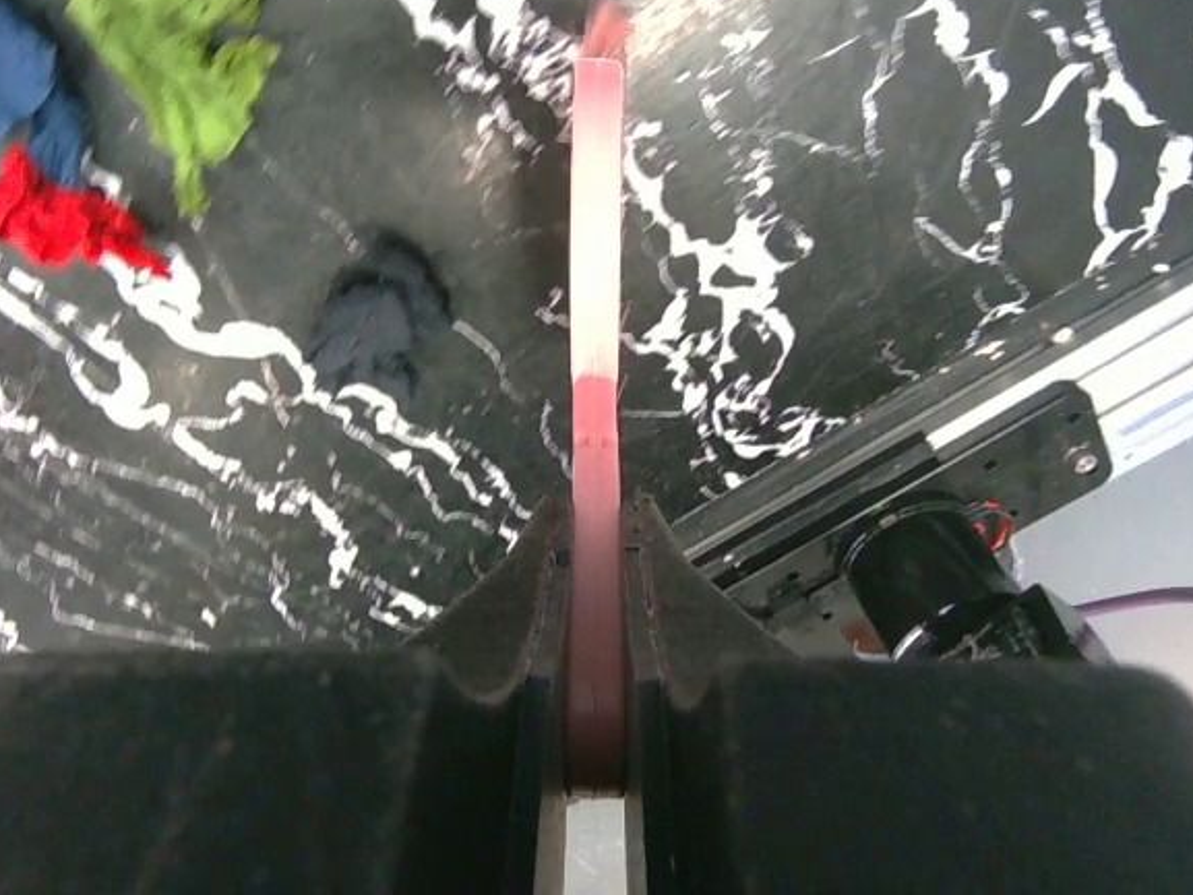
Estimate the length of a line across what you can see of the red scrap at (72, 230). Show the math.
Real span ≈ 2.4 cm
Edges: (53, 265), (95, 191)
Span in the image = sqrt((95 - 53)^2 + (265 - 191)^2) = 85 px
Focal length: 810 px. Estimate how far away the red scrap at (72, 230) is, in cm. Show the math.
Depth = focal length * real span / span in the image = 810 * 2.4 / 85 = 22.9 cm
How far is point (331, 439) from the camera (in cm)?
29.4
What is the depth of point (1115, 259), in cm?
31.1
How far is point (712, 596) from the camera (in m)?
0.10
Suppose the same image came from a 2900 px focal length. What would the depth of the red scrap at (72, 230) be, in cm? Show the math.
Depth = focal length * real span / span in the image = 2900 * 2.4 / 85 = 81.9 cm
